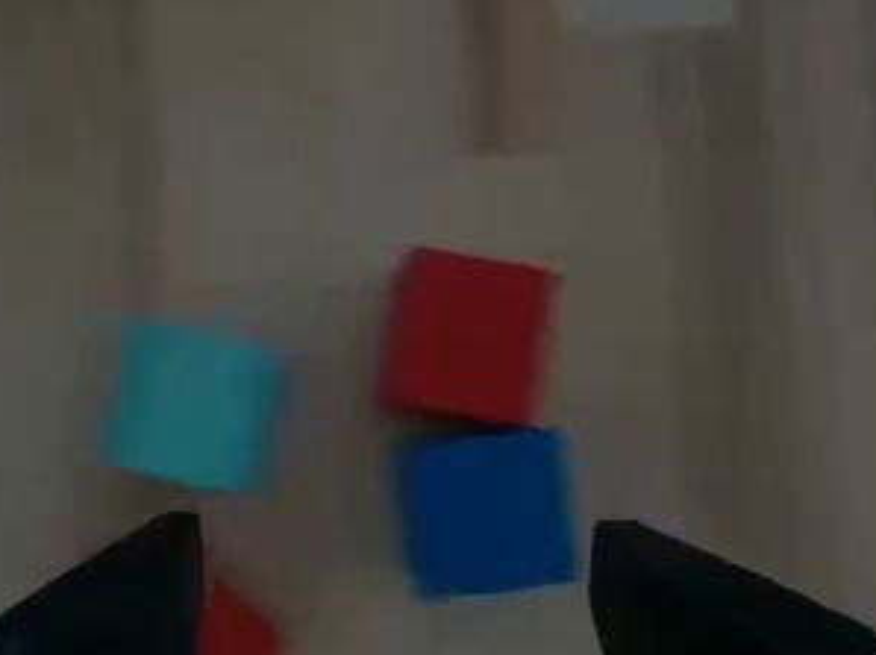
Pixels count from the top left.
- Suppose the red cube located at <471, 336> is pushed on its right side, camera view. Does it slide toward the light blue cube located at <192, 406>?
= yes
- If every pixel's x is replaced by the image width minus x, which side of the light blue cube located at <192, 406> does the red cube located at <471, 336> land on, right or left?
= left
